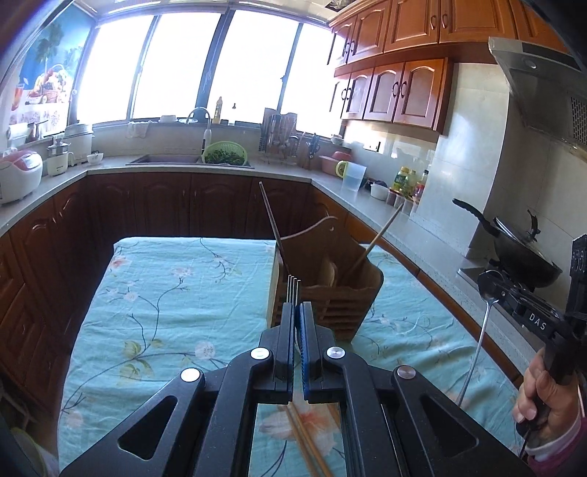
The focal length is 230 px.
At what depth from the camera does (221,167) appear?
1.208 metres

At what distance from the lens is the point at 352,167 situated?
1.358m

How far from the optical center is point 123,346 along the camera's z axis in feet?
0.826

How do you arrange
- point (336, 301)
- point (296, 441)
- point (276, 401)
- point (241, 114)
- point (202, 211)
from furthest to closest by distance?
1. point (241, 114)
2. point (202, 211)
3. point (336, 301)
4. point (296, 441)
5. point (276, 401)

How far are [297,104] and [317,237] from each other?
189.3 cm

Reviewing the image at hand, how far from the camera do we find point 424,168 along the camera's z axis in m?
1.171

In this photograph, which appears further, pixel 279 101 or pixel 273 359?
pixel 279 101

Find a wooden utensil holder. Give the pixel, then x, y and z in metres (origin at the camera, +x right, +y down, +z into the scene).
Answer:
[330,294], at (0.047, 0.057, 0.307)

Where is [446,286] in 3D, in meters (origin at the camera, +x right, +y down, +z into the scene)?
(0.413, 0.093, 0.528)

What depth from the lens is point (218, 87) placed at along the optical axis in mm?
1421

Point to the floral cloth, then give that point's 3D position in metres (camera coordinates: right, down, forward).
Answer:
(176,294), at (-0.225, 0.079, 0.382)

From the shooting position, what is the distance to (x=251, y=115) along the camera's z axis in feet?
5.417

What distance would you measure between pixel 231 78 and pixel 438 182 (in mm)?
1700

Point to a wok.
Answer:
[521, 253]

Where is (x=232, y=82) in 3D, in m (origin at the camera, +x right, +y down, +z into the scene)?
(-0.521, -1.382, 1.436)

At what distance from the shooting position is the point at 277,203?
1408mm

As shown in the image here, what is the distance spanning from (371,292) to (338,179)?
1.370m

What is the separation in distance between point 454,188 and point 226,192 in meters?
1.209

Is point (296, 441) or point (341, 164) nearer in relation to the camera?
point (296, 441)

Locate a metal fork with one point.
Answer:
[294,284]

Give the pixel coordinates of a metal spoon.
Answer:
(477, 349)

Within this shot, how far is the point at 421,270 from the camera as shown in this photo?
0.618m
